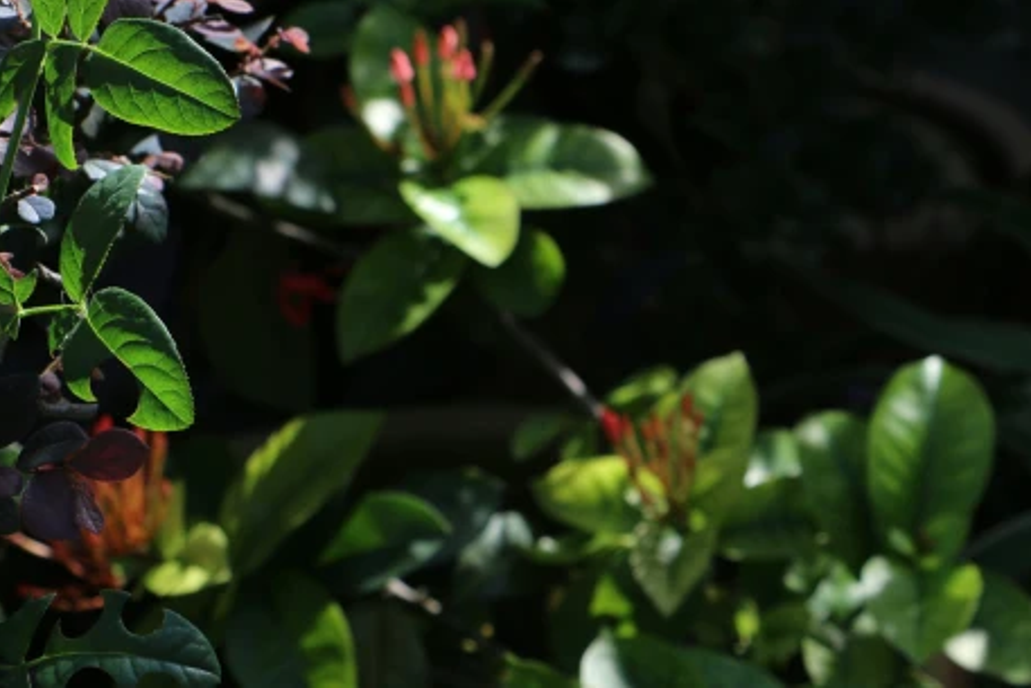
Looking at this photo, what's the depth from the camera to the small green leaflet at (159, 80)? Approx. 0.795m.
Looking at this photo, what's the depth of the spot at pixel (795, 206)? Approx. 1.242m.
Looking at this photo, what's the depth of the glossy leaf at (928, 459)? Approx. 1.069m.
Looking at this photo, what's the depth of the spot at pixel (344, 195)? Approx. 1.100m.
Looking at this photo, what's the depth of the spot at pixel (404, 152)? Approx. 1.090m.
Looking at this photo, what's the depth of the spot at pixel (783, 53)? Approx. 1.262m.
